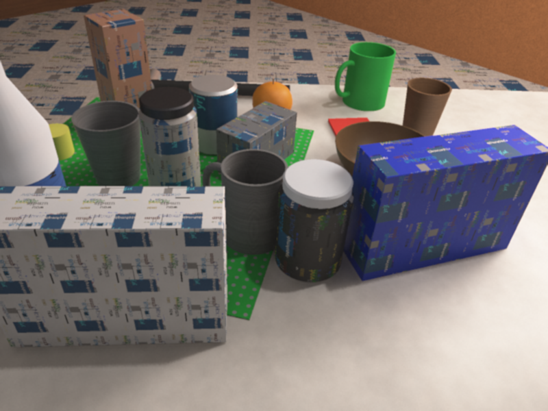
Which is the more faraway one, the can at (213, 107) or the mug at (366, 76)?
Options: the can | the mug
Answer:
the mug
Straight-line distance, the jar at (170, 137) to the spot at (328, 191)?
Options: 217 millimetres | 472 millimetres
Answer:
217 millimetres
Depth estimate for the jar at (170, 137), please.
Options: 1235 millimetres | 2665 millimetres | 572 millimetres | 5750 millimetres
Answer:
572 millimetres
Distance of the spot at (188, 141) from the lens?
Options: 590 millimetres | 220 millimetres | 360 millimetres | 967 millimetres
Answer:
590 millimetres
